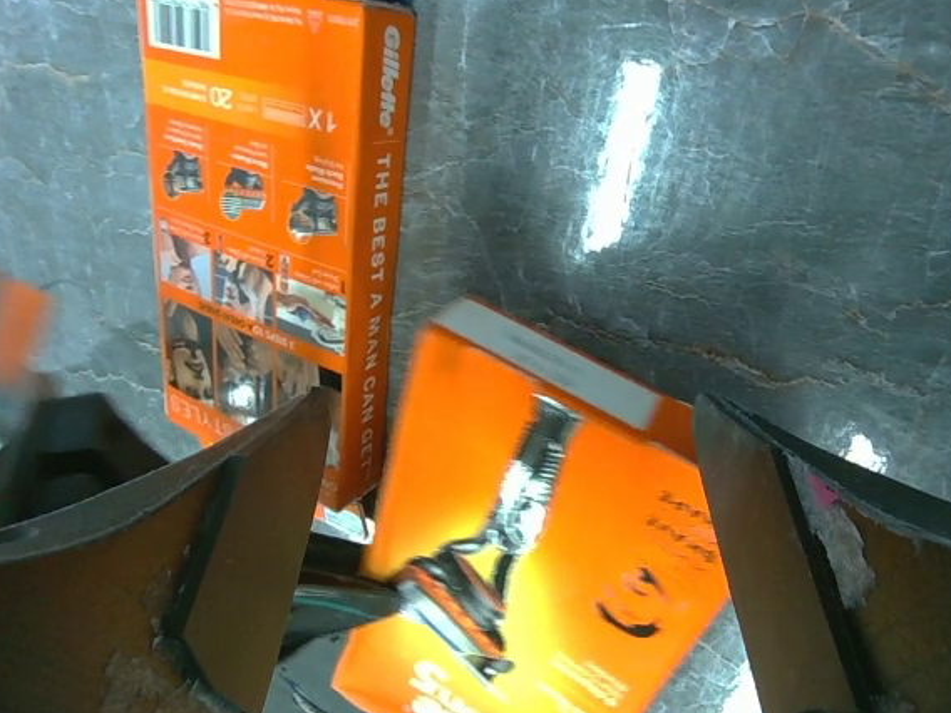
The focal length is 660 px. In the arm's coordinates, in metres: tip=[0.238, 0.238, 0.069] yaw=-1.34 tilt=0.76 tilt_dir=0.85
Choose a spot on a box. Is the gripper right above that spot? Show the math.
Box: at (277, 89)
Where the gripper would land: (558, 373)
Gap right in the picture ≈ -0.098 m
Gap up in the picture ≈ 0.074 m
Picture right, in the arm's axes = (cos(yaw), sin(yaw)) = (cos(-1.34), sin(-1.34)) = (0.229, -0.973)
Picture up, in the arm's axes = (-sin(yaw), cos(yaw)) = (0.973, 0.229)
Move = gap right × picture right + gap up × picture up = -0.098 × (0.229, -0.973) + 0.074 × (0.973, 0.229) = (0.050, 0.112) m
New position = tip + move = (0.238, 0.238) + (0.050, 0.112) = (0.288, 0.350) m
Length of the move = √(0.050² + 0.112²) = 0.123 m
Lined up (within 0.02 m)? 0.123 ≥ 0.02, so no
